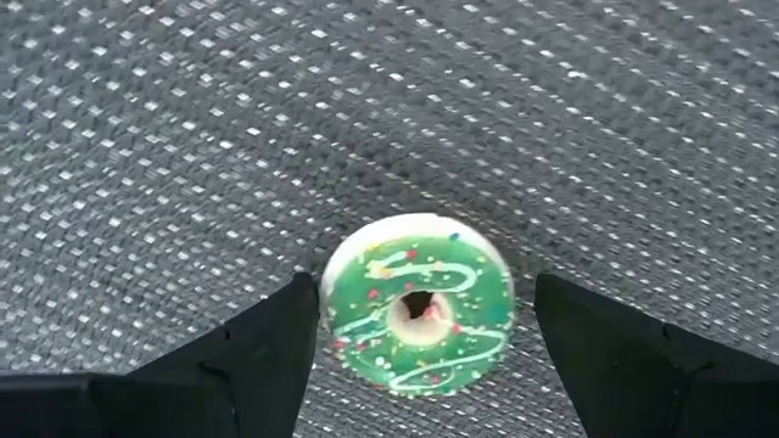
distance from camera to the small green mini donut:
0.089 m.
TCP correction for the small green mini donut:
Left: 0.005 m, then up: 0.010 m.
